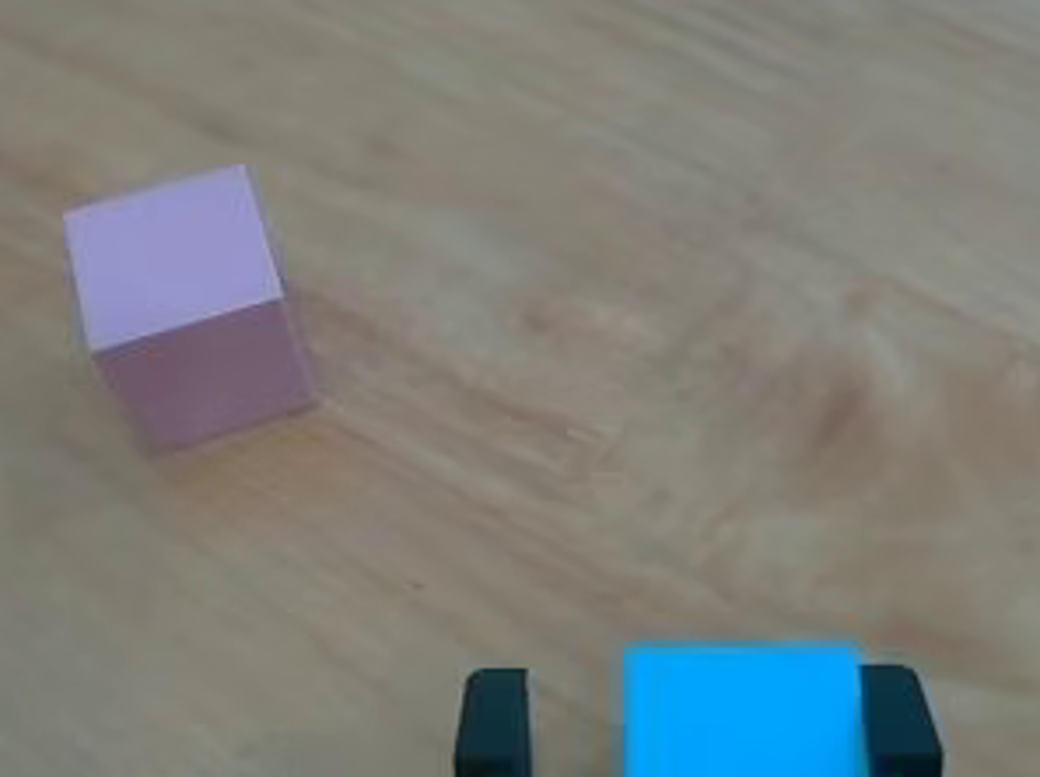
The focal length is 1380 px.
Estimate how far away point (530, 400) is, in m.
0.23
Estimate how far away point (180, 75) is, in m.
0.28
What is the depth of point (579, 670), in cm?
20.5
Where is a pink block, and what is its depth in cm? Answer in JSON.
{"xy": [183, 313], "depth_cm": 20.8}
